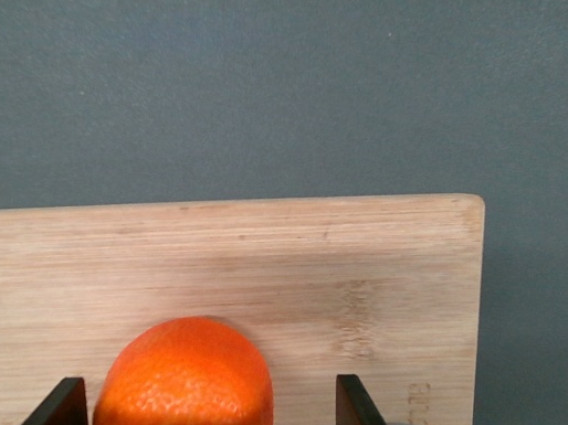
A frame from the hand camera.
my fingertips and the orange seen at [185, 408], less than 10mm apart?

no

